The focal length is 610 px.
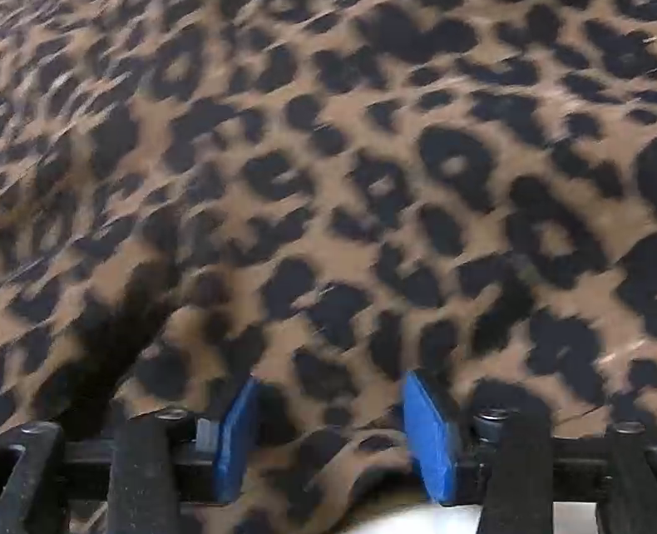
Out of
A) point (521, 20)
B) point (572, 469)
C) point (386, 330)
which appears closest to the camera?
point (572, 469)

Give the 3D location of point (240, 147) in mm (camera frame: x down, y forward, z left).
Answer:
(-39, 201, 29)

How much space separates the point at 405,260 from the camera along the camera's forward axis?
0.567 ft

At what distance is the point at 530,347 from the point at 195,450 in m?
0.100

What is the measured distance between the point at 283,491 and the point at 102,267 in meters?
0.090

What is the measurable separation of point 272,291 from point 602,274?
94 mm

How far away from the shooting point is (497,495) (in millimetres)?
71

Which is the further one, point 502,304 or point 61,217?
point 61,217

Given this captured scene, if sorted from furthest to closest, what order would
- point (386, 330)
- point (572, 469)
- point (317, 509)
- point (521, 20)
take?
1. point (521, 20)
2. point (386, 330)
3. point (317, 509)
4. point (572, 469)

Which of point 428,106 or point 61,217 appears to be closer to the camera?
point 428,106

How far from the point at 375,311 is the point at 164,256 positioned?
0.221ft

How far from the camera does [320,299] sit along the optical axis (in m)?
0.173

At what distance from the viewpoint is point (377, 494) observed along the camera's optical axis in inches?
5.79

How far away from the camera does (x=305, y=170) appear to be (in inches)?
7.58

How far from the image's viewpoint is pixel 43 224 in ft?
0.723

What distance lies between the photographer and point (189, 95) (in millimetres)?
220

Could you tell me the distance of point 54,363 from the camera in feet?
0.554

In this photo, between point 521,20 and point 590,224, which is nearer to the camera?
point 590,224

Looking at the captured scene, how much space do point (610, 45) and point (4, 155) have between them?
24.9 centimetres

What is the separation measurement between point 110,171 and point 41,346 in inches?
2.93

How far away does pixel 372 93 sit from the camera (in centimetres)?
19.6

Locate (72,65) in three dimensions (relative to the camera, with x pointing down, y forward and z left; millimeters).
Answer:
(-91, 255, 118)

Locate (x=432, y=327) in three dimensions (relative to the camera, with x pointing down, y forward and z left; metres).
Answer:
(0.016, 0.163, -0.028)
